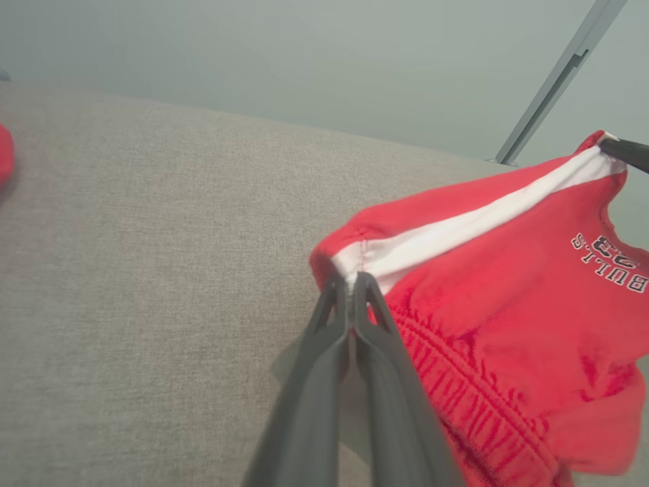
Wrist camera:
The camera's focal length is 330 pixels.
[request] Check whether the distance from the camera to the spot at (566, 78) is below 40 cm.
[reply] Nope
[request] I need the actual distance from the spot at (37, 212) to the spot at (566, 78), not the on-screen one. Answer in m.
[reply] Approximately 0.847 m.
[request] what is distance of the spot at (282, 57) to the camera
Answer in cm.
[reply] Depth: 55.7 cm.
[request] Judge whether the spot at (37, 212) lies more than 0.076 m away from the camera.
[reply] Yep
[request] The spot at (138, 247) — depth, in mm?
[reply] Maybe 174 mm.
